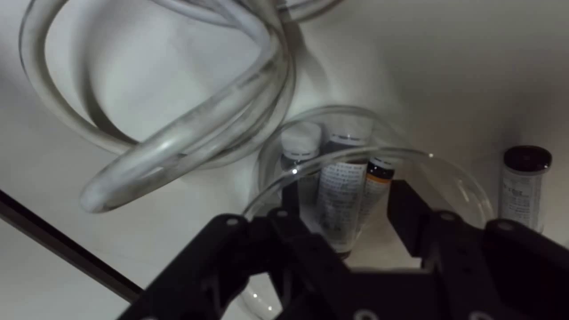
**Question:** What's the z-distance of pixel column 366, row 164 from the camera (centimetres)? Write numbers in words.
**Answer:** Seventeen centimetres.

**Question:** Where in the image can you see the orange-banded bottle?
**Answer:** column 376, row 182

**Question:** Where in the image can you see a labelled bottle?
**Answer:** column 340, row 195

